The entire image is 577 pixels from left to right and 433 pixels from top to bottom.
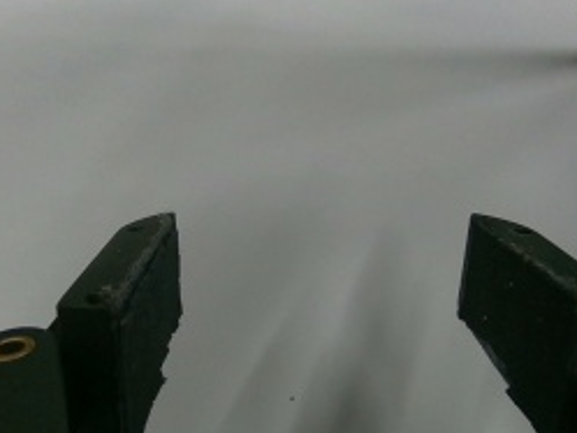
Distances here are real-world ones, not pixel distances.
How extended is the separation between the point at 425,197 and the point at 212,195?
0.251 ft

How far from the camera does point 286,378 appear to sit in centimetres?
14.1

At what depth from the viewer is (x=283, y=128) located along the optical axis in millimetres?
199

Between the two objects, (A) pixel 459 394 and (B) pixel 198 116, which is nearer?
(A) pixel 459 394

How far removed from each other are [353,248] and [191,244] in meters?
0.054

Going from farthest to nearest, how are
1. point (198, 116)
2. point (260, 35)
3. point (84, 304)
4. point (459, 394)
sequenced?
point (260, 35) → point (198, 116) → point (459, 394) → point (84, 304)

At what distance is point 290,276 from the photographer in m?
0.160

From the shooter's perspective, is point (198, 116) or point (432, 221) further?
point (198, 116)

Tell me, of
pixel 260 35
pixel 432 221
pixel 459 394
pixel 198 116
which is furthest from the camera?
pixel 260 35

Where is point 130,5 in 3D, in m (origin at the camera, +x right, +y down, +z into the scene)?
(-0.077, -0.103, 0.244)

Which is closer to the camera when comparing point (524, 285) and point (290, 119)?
point (524, 285)

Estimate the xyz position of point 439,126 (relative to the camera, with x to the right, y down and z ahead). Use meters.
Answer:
(0.061, -0.037, 0.206)

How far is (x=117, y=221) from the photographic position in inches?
6.65

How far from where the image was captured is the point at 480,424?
137mm

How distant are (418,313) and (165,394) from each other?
78 mm

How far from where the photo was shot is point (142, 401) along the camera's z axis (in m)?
0.077

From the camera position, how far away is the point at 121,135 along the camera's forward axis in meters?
0.192

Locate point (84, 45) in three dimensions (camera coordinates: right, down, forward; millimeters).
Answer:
(-92, -77, 224)

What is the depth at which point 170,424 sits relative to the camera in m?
0.132

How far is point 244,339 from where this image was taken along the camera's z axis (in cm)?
14.7

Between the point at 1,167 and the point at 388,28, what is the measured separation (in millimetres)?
181

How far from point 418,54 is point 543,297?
179 mm

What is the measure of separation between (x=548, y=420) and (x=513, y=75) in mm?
190
